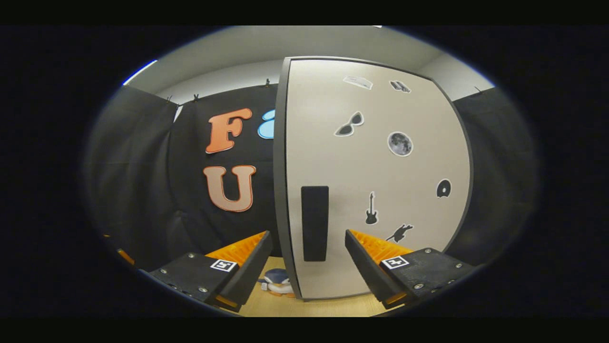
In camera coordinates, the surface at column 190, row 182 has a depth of 729 mm.
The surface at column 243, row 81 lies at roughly 928 mm from the camera.
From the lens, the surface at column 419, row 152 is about 213 mm away.
